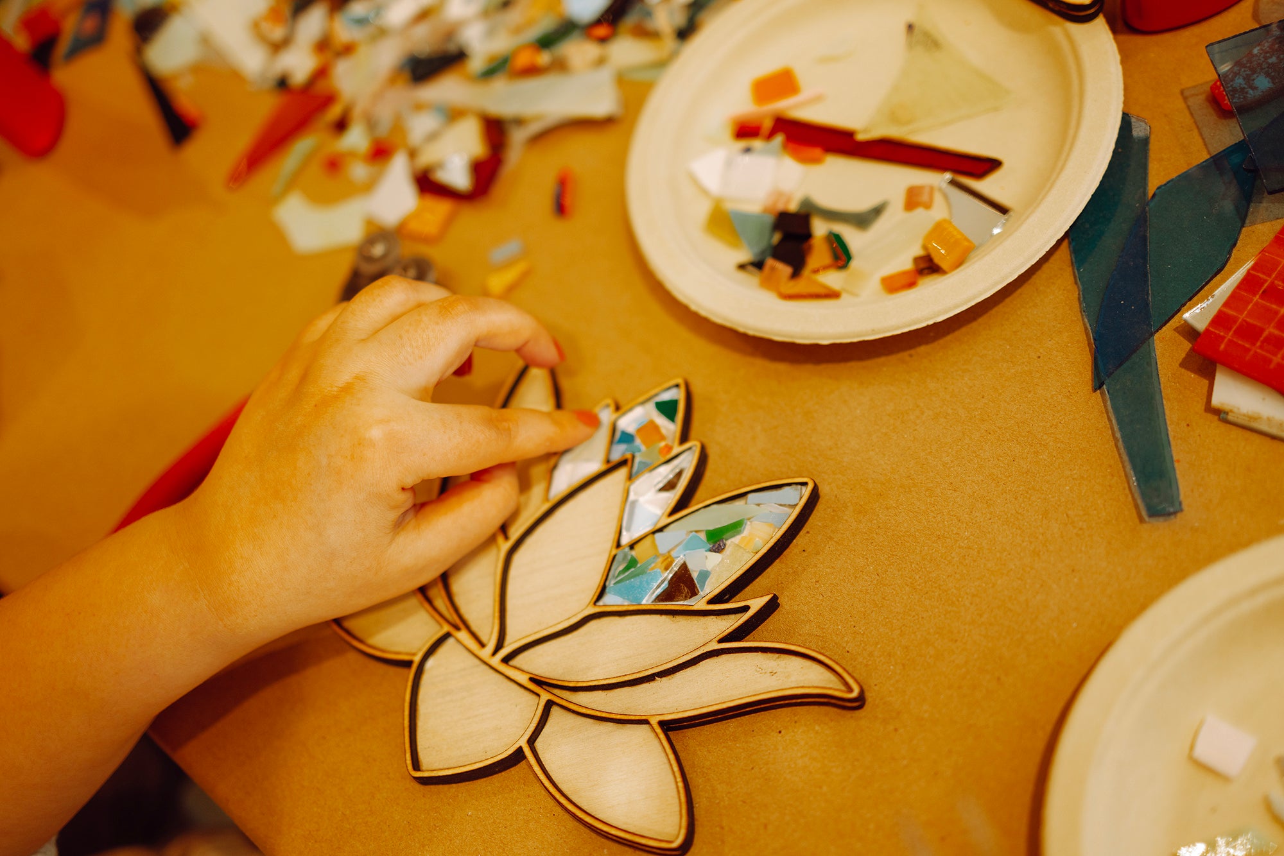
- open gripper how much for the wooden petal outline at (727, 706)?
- 0.03 m.
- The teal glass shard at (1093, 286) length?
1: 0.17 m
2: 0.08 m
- 1
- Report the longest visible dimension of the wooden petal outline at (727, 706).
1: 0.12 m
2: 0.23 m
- 1
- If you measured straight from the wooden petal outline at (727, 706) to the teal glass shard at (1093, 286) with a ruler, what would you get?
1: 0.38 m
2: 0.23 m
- 2
